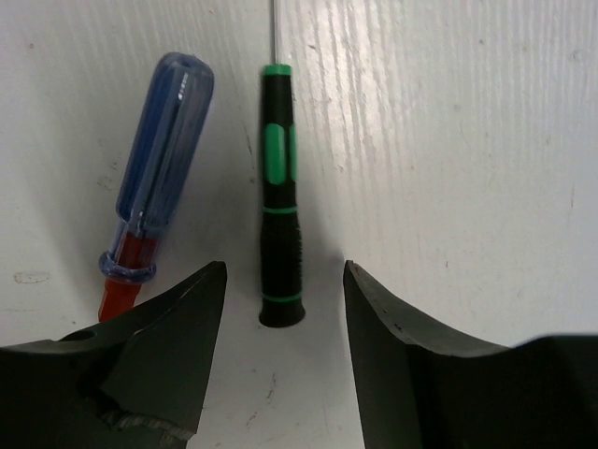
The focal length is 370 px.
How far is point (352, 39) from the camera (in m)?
0.13
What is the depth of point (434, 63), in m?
0.13
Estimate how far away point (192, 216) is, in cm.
14.4
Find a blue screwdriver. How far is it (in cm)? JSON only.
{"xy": [181, 86], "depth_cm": 11.5}
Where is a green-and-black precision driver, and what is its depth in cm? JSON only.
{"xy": [283, 311], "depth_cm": 15.1}
